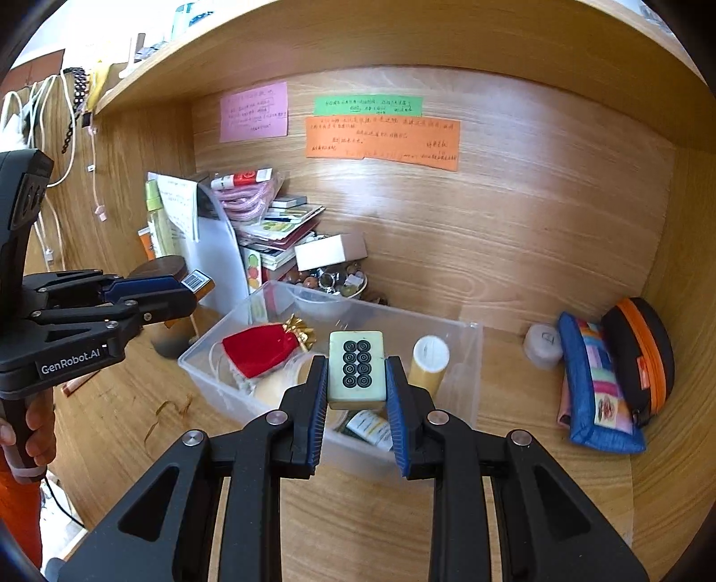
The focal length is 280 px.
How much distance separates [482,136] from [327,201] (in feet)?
0.761

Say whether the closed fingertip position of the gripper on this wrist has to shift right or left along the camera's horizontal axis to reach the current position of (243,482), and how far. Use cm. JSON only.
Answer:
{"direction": "left", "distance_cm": 2.6}

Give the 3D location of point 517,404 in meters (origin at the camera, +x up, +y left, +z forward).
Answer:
(-0.123, -0.189, 0.262)

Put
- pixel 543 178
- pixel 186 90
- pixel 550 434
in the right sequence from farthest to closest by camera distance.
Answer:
pixel 186 90 → pixel 543 178 → pixel 550 434

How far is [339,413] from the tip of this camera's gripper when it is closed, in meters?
0.105

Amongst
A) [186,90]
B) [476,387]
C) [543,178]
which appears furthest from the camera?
[186,90]

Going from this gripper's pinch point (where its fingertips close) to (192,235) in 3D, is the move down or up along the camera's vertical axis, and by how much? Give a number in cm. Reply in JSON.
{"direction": "up", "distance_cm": 10.6}

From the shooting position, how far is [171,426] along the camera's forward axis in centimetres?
22.8

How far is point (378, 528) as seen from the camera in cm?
16.4

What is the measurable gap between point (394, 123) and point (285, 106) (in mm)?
165

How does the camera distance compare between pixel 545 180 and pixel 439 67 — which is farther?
pixel 545 180

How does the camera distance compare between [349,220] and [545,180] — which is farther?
[349,220]

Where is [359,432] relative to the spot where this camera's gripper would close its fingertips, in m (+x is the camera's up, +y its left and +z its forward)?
(-0.071, -0.003, 0.072)

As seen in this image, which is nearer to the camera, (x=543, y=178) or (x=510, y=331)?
(x=543, y=178)

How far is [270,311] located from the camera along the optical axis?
0.349 metres

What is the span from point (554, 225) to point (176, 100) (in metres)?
0.614

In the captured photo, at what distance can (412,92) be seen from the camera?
0.844ft

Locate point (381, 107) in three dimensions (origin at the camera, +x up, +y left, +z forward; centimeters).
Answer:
(23.5, -3.4, 28.2)

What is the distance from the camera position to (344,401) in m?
0.106

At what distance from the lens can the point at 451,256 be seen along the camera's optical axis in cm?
35.2

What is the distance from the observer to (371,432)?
0.199 meters

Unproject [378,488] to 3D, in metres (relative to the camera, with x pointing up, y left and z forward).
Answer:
(-0.164, -0.021, 0.197)

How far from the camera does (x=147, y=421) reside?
226 mm

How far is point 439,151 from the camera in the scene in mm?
288

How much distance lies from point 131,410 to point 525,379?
490 millimetres

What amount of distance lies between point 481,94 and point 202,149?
475 mm

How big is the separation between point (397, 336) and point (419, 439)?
0.780ft
